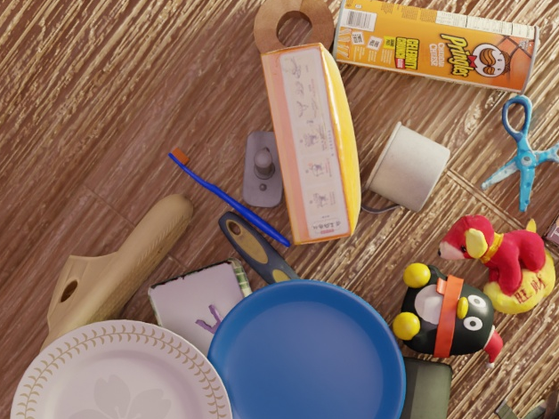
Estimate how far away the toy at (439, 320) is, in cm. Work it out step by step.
Opposite edges: (393, 318), (503, 346)
Real size: about 12.6 cm
Size in the image = sqrt((503 - 393)^2 + (346 - 318)^2) = 114 px
Focal length: about 820 px
Distance from the camera = focal length * real size / size in the image = 820 * 12.6 / 114 = 90.6 cm
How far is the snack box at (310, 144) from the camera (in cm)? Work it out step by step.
Opposite edges: (299, 46), (332, 240)
Real size: about 21.3 cm
Size in the image = sqrt((332 - 299)^2 + (240 - 46)^2) = 197 px
Distance from the camera = focal length * real size / size in the image = 820 * 21.3 / 197 = 88.7 cm
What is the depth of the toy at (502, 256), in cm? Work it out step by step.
Opposite edges: (440, 257), (552, 257)
Real size: about 12.6 cm
Size in the image = 552 - 440 = 112 px
Distance from the camera = focal length * real size / size in the image = 820 * 12.6 / 112 = 92.2 cm
